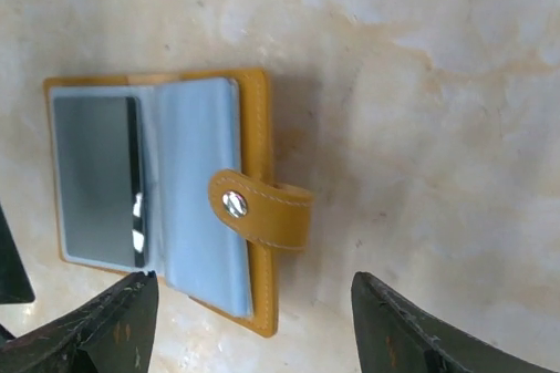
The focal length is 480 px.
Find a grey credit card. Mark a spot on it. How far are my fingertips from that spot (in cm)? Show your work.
Where the fingertips would meet: pixel (250, 281), depth ≈ 14.9 cm
Grey credit card: pixel (95, 122), depth ≈ 23.9 cm
Forward = object depth − fingertip depth = 23.9 − 14.9 = 9.0 cm
Right of the fingertips ≈ -8.0 cm
Down from the fingertips ≈ -6.7 cm
Straight-line distance = √(forward² + right² + down²) = √(9.0² + (-8.0)² + (-6.7)²) = 13.8 cm
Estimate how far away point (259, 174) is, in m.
0.169
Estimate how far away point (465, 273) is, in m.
0.174
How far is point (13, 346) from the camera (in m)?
0.088
